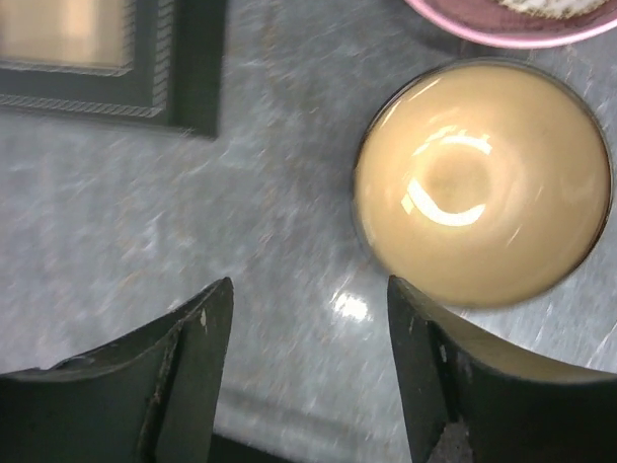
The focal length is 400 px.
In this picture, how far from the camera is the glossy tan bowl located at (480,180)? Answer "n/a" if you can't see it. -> Around 9.9 inches.
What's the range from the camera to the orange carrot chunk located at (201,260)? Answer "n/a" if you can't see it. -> n/a
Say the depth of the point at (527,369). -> Close to 2.6 inches.
